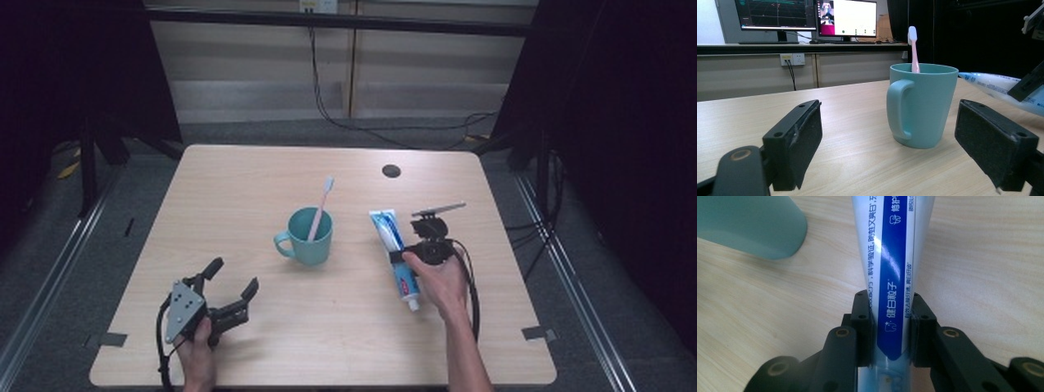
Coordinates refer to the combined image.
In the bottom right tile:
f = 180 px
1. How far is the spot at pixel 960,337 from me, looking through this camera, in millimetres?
70 millimetres
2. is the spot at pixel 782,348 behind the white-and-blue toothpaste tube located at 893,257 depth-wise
yep
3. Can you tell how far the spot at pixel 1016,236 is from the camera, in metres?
0.133 metres
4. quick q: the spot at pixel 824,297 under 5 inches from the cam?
nope
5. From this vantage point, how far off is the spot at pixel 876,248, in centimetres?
7.7 centimetres
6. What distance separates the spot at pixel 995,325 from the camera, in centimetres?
12.7 centimetres
